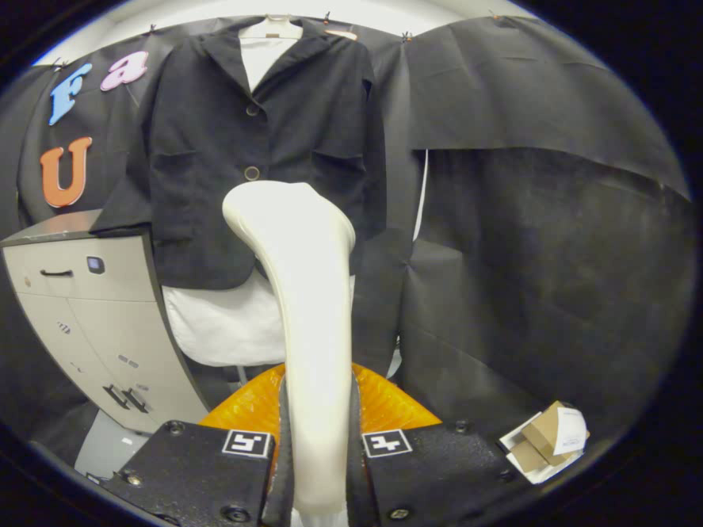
Depth reading at the tiny tags at column 128, row 361? I need it in centimetres.
Roughly 39.9 cm.
What's the distance to pixel column 498, row 315 from the camera position? I need it in centimetres.
I'd say 74.5 cm.
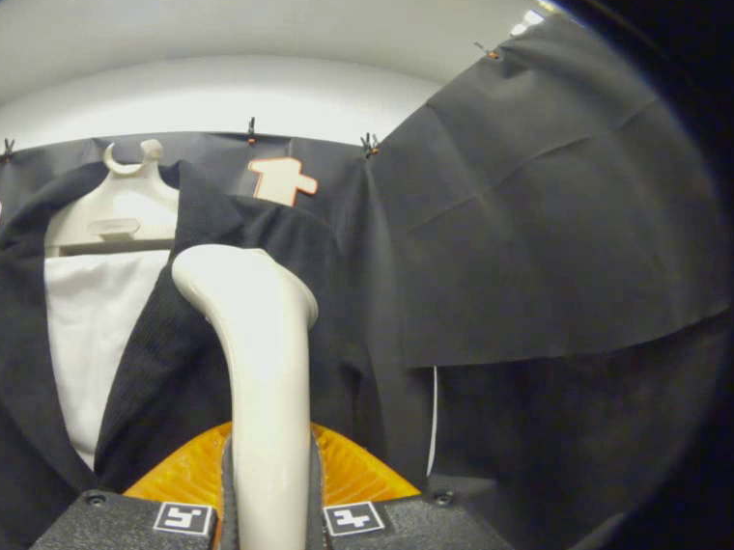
Depth reading at the black textured jacket at column 189, row 353? I need it in centimetres.
Roughly 15.8 cm.
What's the distance to the cream-white plastic garment steamer at column 264, row 401 from the camera position? I need it in centimetres.
I'd say 10.1 cm.
